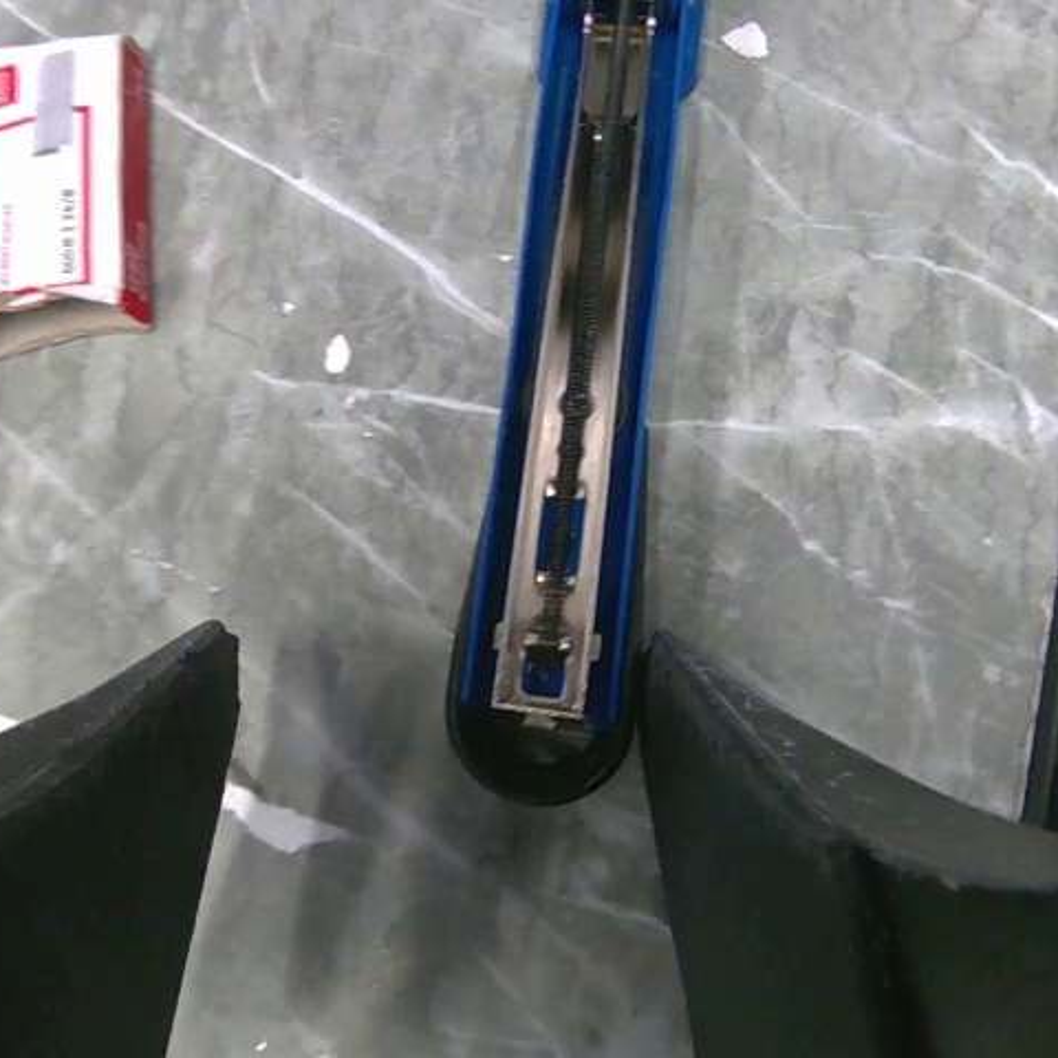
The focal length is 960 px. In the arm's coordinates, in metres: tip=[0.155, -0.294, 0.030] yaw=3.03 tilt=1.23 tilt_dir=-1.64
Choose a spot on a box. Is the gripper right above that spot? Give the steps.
Box: at (47, 281)
Where the gripper would land: (454, 669)
Offset right in the image ≈ -0.079 m
Offset up in the image ≈ 0.075 m
Image right, in the arm's axes = (cos(yaw), sin(yaw)) = (cos(3.03), sin(3.03)) = (-0.994, 0.111)
Image up, in the arm's axes = (-sin(yaw), cos(yaw)) = (-0.111, -0.994)
Move = offset right × image right + offset up × image up = -0.079 × (-0.994, 0.111) + 0.075 × (-0.111, -0.994) = (0.070, -0.083) m
New position = tip + move = (0.155, -0.294) + (0.070, -0.083) = (0.225, -0.377) m
Distance to move = √(0.070² + (-0.083)²) = 0.109 m
Lined up (within 0.02 m)? 0.109 ≥ 0.02, so no
